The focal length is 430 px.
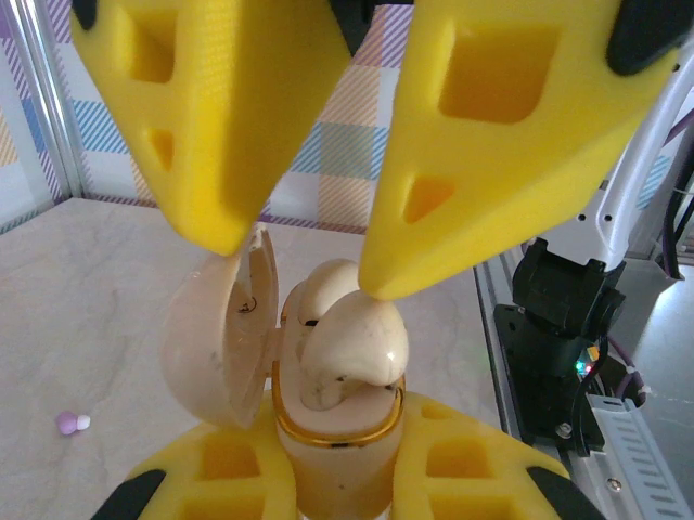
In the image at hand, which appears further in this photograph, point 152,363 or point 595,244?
point 152,363

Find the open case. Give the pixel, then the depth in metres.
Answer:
(325,462), 0.062 metres

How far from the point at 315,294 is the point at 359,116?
63.7 cm

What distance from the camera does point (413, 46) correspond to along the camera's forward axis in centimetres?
4.8

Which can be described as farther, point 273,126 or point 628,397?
point 628,397

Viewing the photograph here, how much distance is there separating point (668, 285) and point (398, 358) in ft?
2.357

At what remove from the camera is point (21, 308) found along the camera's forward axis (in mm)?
493

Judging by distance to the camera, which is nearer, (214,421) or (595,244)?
(214,421)

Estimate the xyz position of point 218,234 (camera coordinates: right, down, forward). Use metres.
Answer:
(-0.019, -0.004, 0.067)

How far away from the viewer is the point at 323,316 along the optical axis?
69 millimetres

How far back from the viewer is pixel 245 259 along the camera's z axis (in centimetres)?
7.5

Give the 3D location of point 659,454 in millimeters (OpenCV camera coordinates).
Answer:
(281, 170, 371)

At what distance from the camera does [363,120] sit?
0.672m

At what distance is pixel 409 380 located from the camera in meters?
0.432

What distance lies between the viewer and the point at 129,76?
0.062 meters

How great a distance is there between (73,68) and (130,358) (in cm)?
55.0

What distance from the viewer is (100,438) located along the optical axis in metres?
0.354

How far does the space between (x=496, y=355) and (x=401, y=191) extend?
18.27 inches
